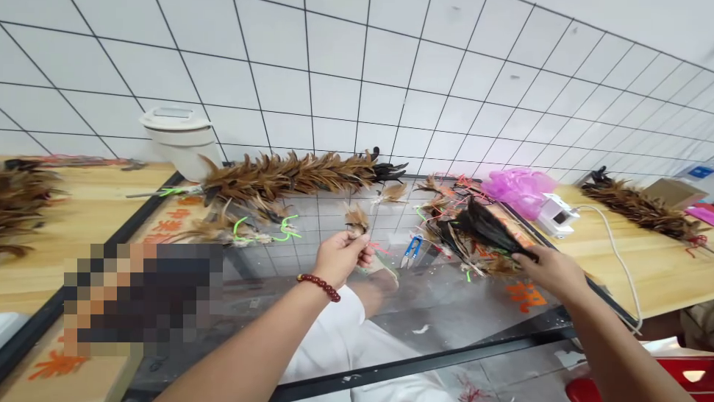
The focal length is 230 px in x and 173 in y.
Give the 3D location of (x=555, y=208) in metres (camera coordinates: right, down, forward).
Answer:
(0.508, 0.023, 0.520)

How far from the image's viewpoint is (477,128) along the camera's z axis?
2.030ft

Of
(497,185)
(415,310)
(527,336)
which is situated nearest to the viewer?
(527,336)

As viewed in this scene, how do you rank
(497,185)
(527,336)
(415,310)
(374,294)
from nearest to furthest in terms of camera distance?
(527,336), (497,185), (374,294), (415,310)

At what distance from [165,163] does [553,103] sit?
3.125ft

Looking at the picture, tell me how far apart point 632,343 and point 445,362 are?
0.719 feet

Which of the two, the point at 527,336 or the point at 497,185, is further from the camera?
the point at 497,185

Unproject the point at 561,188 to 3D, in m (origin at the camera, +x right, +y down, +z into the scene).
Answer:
(0.840, -0.073, 0.847)

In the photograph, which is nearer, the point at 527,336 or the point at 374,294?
the point at 527,336

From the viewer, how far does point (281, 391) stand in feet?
0.70

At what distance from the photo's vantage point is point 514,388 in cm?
69.2

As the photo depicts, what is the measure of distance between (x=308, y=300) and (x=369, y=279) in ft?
1.83

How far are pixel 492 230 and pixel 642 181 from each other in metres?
1.20

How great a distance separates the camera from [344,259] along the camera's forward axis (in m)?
0.31

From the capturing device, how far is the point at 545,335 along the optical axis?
0.863 ft

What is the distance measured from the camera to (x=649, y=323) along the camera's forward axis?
62.4 centimetres

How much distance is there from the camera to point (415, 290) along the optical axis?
111.2 cm

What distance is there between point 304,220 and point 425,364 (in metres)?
0.70

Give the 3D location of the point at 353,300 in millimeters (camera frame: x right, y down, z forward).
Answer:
(-9, 261, 437)

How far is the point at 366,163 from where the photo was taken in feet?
1.99

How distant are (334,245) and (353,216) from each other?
6.8 centimetres

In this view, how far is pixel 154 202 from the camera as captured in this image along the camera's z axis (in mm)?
492
